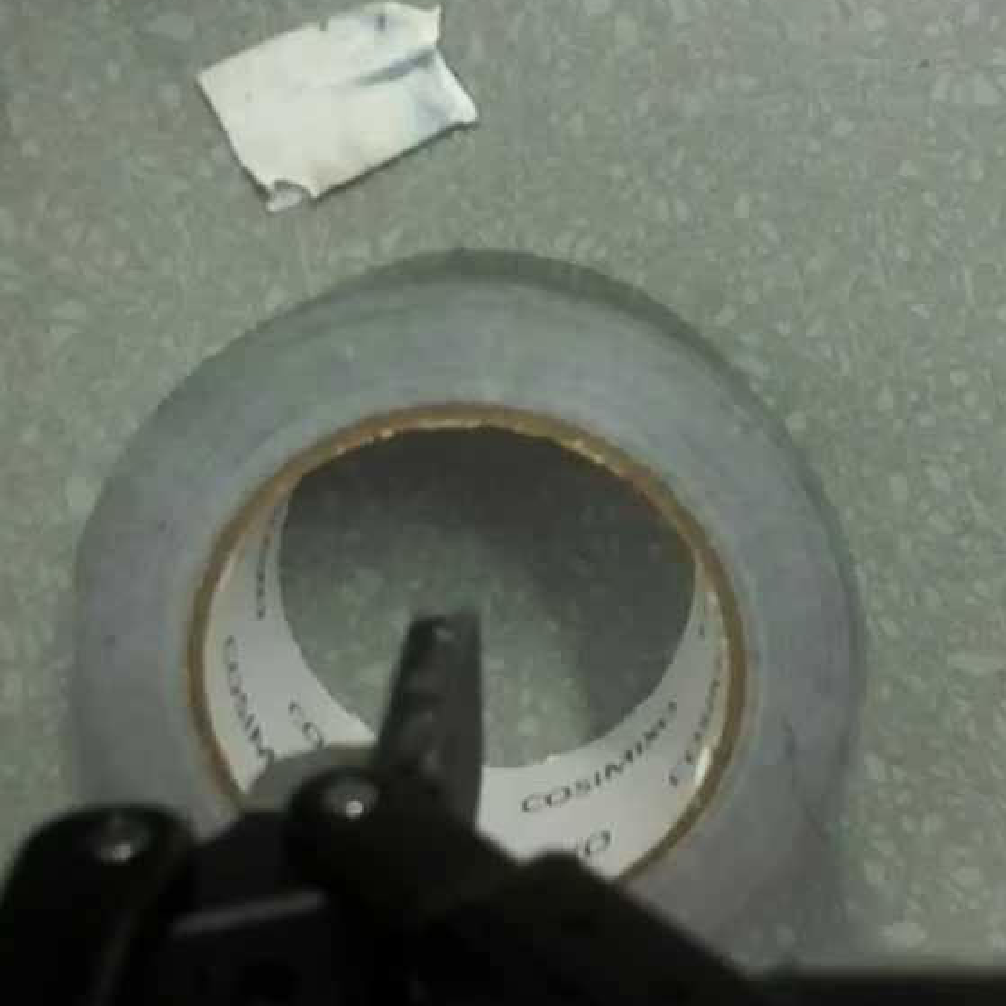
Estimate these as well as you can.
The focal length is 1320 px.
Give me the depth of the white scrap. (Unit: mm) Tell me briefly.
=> Maybe 222 mm.
